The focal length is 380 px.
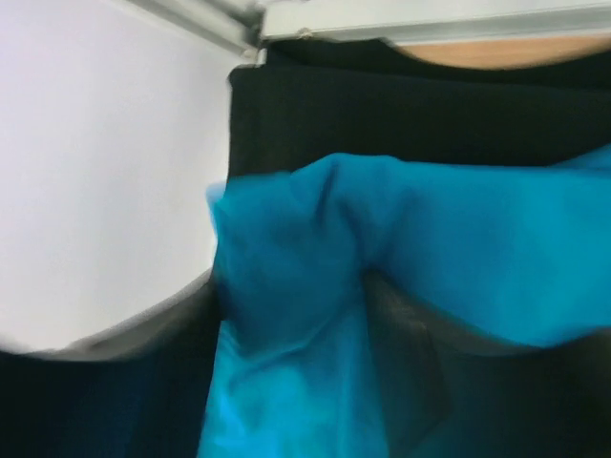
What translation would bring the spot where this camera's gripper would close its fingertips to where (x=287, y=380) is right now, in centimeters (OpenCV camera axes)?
(-0.4, 4.3, 0.3)

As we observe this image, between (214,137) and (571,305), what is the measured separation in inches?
9.62

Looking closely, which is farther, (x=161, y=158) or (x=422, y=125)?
(x=161, y=158)

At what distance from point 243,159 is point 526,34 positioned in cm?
14.3

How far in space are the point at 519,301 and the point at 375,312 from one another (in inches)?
1.81

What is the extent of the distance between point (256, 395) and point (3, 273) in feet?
0.509

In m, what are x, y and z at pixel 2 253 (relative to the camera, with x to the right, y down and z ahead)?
(-0.160, 0.012, 0.195)

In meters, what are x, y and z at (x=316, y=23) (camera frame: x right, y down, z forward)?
(0.006, -0.127, 0.228)

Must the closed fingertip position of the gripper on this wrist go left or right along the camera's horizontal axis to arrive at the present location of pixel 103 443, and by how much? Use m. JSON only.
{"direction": "left", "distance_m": 0.028}

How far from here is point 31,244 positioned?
0.205 metres

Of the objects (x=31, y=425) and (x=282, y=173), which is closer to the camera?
(x=31, y=425)

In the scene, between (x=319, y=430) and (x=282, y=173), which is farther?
(x=282, y=173)

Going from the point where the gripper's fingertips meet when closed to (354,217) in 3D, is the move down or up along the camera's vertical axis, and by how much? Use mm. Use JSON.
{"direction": "up", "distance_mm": 23}

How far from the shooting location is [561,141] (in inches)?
4.92

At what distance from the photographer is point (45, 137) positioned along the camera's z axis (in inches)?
7.79

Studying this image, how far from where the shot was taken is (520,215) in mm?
117

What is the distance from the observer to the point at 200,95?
26.5 centimetres

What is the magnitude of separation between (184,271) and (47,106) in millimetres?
142

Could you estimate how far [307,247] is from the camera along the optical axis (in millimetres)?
137

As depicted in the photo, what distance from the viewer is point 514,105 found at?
13.3 centimetres

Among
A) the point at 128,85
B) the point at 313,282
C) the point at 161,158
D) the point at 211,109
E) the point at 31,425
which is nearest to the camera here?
the point at 31,425

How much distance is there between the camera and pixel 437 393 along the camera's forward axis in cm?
6.8

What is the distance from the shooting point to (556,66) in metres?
0.134

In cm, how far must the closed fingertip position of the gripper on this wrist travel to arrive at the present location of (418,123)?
8.0

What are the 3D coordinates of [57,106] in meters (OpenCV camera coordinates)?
(-0.133, -0.067, 0.199)

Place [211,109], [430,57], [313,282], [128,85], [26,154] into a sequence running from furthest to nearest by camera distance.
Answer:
[211,109] → [128,85] → [26,154] → [430,57] → [313,282]

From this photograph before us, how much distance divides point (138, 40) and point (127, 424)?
9.02 inches
